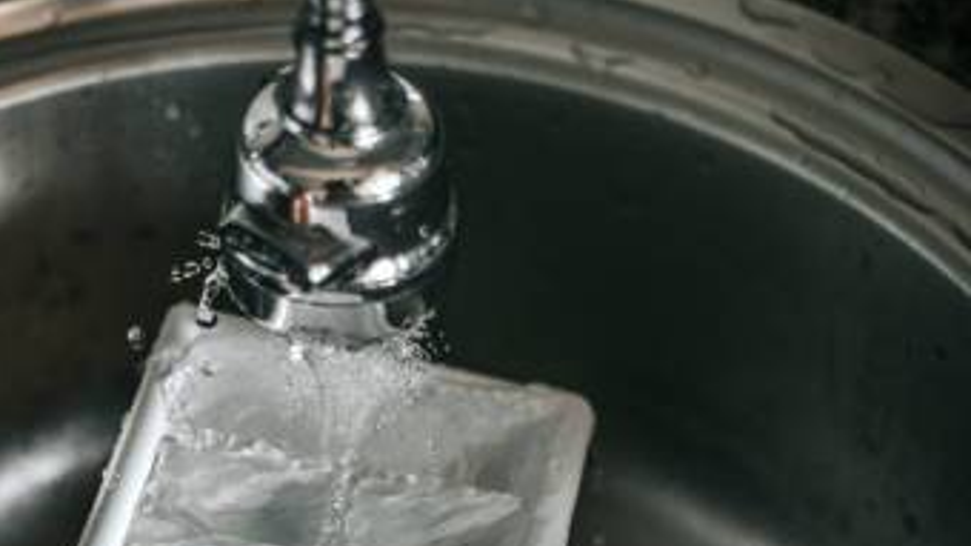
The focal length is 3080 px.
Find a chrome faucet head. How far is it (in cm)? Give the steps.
Position in the image: (338, 204)
Edges: (332, 333), (346, 64)
Apparent size = √((346 - 332)² + (333 - 64)²) = 269 px
Real size ≈ 5.8 cm
Distance from the camera = focal length · real size / apparent size = 3080 · 5.8 / 269 = 66.4 cm
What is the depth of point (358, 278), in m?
0.67
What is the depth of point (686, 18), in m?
0.80
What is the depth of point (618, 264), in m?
0.83
